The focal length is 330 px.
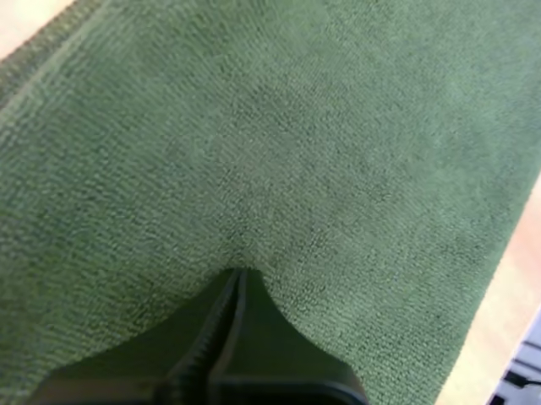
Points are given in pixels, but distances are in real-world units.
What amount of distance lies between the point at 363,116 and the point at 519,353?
0.150 meters

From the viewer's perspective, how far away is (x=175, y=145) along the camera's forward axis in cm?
12.6

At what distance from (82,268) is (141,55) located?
8.0 centimetres

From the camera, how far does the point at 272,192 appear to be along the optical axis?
13.9cm

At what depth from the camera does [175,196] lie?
0.126m

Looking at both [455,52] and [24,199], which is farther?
[455,52]

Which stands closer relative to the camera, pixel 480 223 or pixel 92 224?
pixel 92 224

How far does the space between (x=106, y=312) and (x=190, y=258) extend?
3.5 centimetres

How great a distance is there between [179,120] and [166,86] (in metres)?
0.013

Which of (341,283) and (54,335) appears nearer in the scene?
(54,335)

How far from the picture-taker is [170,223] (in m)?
0.124

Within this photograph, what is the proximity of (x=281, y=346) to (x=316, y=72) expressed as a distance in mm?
118

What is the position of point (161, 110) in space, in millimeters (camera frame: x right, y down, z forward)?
(-44, -34, 124)

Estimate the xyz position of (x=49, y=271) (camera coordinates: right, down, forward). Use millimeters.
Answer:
(-77, 24, 111)

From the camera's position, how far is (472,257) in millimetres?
180

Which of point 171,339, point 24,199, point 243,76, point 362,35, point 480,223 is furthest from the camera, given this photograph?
point 480,223

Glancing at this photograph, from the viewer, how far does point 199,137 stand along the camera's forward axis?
0.129 metres

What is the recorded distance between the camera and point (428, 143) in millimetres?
171

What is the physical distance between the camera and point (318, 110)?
5.84 inches

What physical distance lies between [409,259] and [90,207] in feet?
0.472

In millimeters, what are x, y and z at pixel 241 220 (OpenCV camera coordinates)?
(-14, 8, 134)

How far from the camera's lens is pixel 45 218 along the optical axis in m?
0.110

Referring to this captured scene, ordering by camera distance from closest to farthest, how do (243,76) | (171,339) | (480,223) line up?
(171,339) < (243,76) < (480,223)
